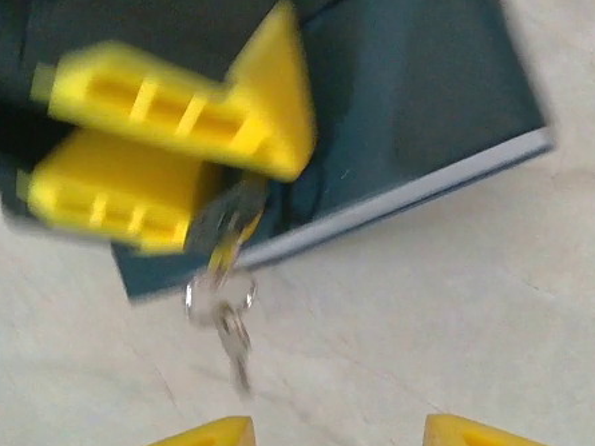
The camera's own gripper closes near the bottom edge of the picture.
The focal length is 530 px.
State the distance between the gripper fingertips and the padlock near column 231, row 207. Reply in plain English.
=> Distance from the fingertips to the padlock near column 231, row 207: 2.8 inches.
